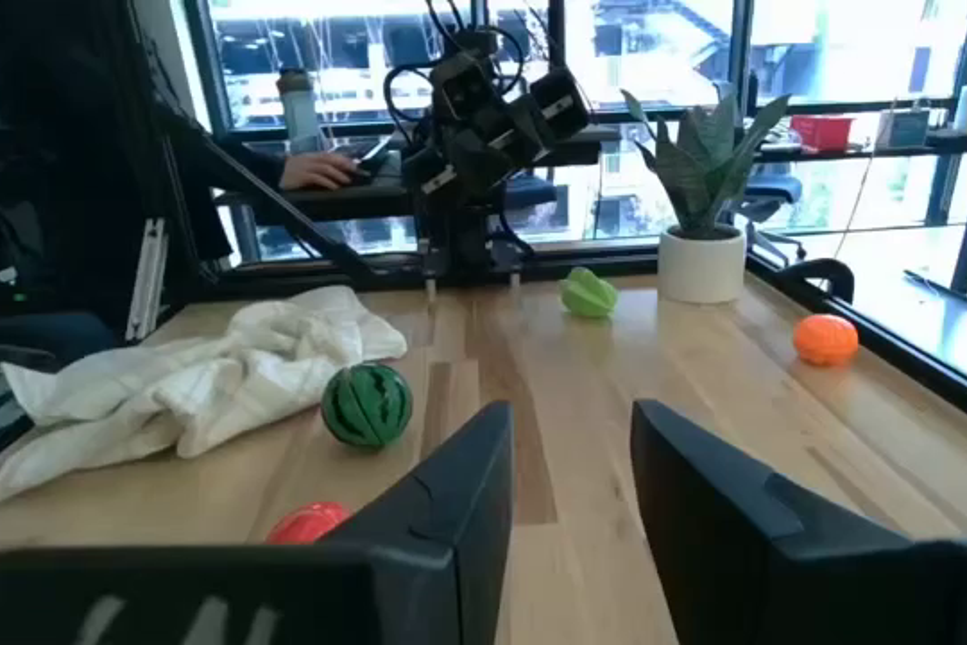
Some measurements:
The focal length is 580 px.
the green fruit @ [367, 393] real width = 61 mm
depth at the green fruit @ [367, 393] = 403 mm
